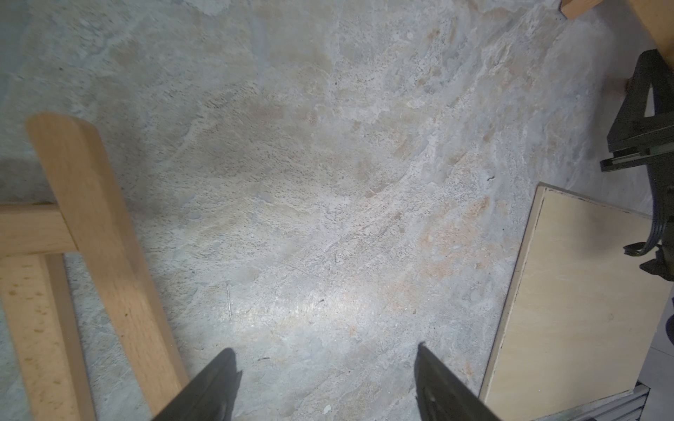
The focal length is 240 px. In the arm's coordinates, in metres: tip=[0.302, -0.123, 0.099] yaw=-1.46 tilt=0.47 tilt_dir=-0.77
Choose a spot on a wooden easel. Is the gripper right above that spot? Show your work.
Wooden easel: at (87, 225)
Going straight down, the gripper lands at: (284, 274)
Gap right in the picture ~ -0.093 m
Gap up in the picture ~ 0.047 m
Picture right, in the arm's axes = (cos(yaw), sin(yaw)) = (cos(-1.46), sin(-1.46)) = (0.111, -0.994)
Picture up, in the arm's axes = (-sin(yaw), cos(yaw)) = (0.994, 0.111)
Move = gap right * picture right + gap up * picture up = -0.093 * (0.111, -0.994) + 0.047 * (0.994, 0.111) = (0.036, 0.098) m
Goal = tip + move = (0.302, -0.123) + (0.036, 0.098) = (0.338, -0.025) m
Length of the move = sqrt(0.036**2 + 0.098**2) = 0.104 m
Lined up (within 0.02 m)? 0.104 >= 0.02, so no
